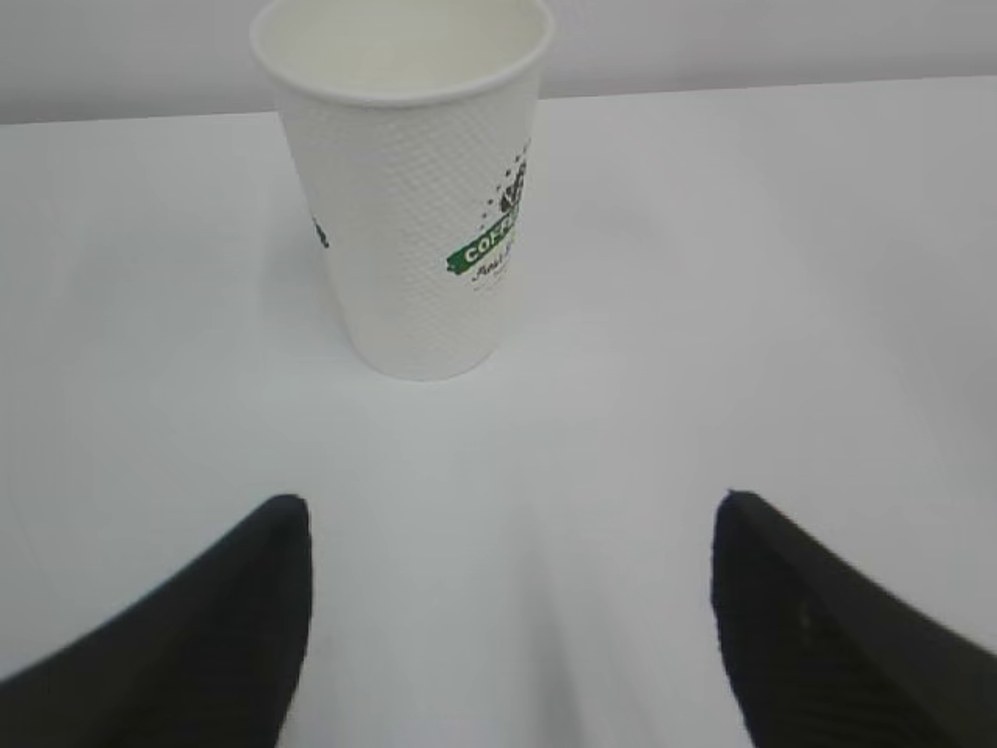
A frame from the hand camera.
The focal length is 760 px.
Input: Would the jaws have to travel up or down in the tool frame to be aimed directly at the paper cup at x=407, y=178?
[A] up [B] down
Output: A
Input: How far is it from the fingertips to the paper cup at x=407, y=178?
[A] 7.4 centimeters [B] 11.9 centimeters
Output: B
